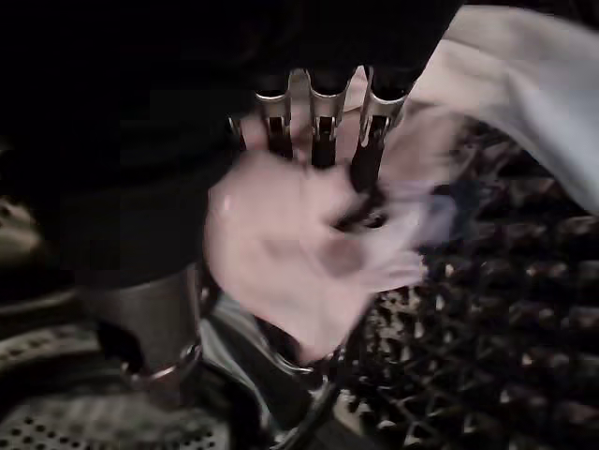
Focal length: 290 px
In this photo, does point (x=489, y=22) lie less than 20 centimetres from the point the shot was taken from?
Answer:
Yes.
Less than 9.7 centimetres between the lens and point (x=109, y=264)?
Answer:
Yes.
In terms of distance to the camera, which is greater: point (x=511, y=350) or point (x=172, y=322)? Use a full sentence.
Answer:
Comparing point (x=172, y=322) and point (x=511, y=350), the more distant object is point (x=511, y=350).
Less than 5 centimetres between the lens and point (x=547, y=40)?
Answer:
No.
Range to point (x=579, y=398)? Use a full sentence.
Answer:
Point (x=579, y=398) lies at roughly 9.4 centimetres from the camera.
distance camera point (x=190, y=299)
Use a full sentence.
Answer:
The distance between the lens and point (x=190, y=299) is 8.2 centimetres.
